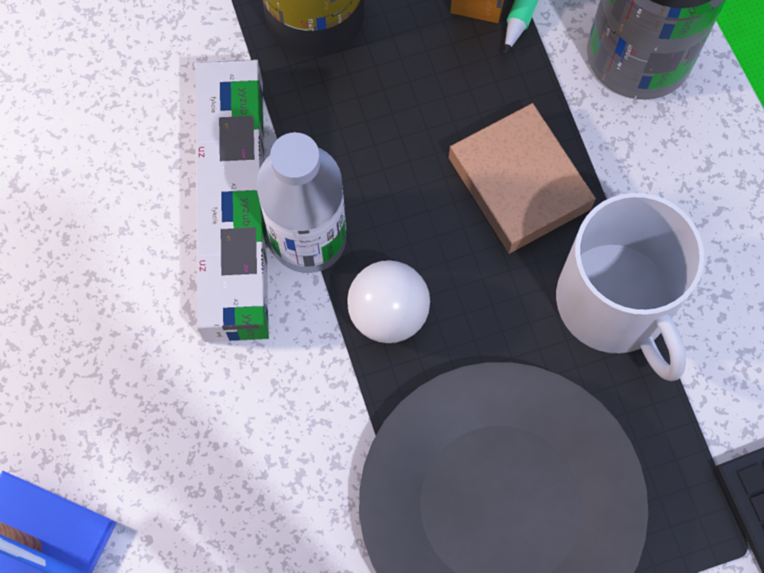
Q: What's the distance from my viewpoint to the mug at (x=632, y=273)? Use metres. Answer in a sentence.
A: Along the camera's viewing axis, the mug at (x=632, y=273) is 0.917 m out.
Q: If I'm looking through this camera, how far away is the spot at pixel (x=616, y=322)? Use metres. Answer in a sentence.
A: Looking through the camera, the spot at pixel (x=616, y=322) is about 0.836 m away.
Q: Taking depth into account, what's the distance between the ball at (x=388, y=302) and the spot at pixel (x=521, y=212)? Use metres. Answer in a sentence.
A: The actual distance between the ball at (x=388, y=302) and the spot at pixel (x=521, y=212) is close to 0.125 m.
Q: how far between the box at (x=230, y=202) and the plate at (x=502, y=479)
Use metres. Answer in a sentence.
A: The segment joining the box at (x=230, y=202) and the plate at (x=502, y=479) has a length of 0.268 m.
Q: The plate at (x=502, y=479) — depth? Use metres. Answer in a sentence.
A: Along the camera's viewing axis, the plate at (x=502, y=479) is 0.872 m out.
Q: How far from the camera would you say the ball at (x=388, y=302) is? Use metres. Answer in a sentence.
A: The range from the camera to the ball at (x=388, y=302) is 0.857 m.
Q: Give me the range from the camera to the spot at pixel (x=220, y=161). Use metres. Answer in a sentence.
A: Seen from the camera, the spot at pixel (x=220, y=161) lies at a depth of 0.907 m.
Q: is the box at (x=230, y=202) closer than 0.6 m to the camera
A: no
